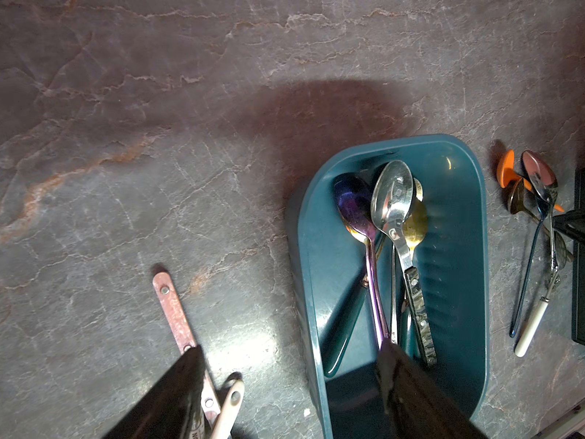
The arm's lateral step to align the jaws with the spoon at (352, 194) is 2.1 in right.
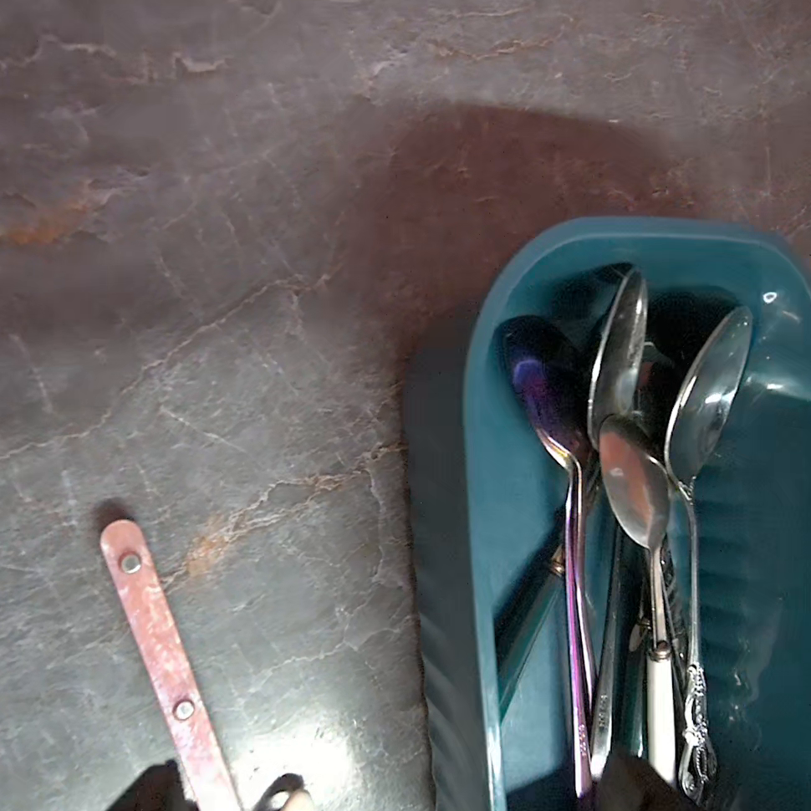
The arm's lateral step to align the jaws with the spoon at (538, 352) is 2.2 in right.
